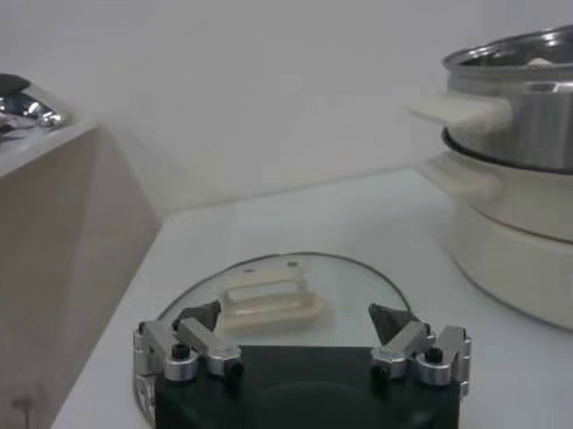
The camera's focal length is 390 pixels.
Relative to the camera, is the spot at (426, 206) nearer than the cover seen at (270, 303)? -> No.
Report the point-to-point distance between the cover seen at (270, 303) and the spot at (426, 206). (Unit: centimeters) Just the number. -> 30.9
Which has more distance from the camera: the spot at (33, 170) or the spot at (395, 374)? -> spot at (33, 170)
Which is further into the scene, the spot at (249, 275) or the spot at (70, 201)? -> spot at (70, 201)
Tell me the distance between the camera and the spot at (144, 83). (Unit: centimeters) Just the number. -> 64.7
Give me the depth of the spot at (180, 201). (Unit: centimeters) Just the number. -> 73.7
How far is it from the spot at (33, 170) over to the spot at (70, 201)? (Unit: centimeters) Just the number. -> 8.3
